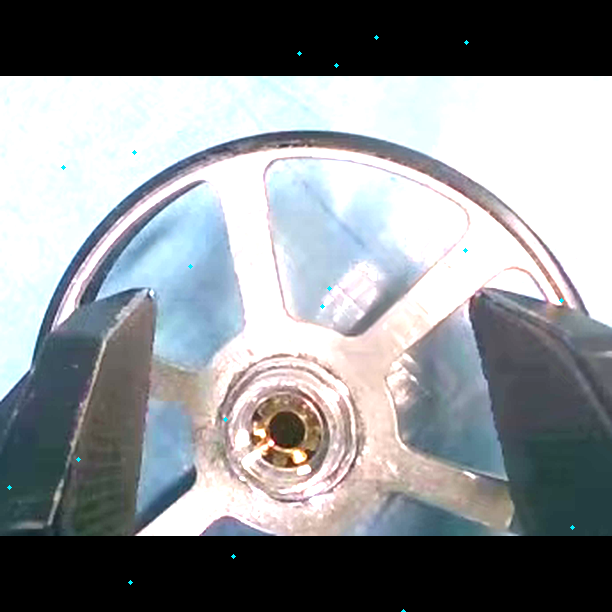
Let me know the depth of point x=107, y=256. 12.1 centimetres
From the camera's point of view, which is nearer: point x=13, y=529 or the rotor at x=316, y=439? Point x=13, y=529
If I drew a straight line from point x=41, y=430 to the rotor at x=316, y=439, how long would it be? 4.5 centimetres
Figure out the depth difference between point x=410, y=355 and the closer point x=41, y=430 5.5 centimetres
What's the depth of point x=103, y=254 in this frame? 12.0 centimetres
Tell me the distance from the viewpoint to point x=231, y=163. 11.1 centimetres
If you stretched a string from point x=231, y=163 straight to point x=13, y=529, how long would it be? 6.8 centimetres
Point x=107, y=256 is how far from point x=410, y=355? 5.6 centimetres
